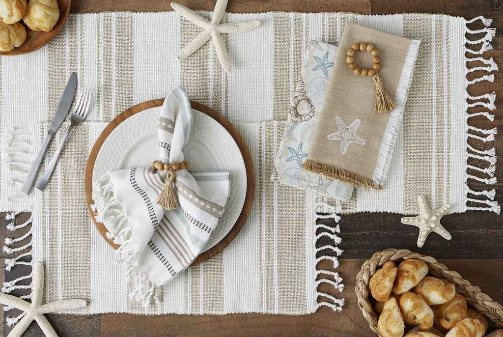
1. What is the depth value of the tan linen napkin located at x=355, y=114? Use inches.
around 31.1 inches
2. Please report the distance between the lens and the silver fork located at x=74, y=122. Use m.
around 0.816 meters
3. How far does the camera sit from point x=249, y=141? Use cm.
around 82.2 centimeters
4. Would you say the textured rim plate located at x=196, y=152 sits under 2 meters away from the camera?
yes
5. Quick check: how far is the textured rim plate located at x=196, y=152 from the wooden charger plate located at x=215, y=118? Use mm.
around 72 millimeters
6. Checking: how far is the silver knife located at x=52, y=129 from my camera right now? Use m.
around 0.814 meters
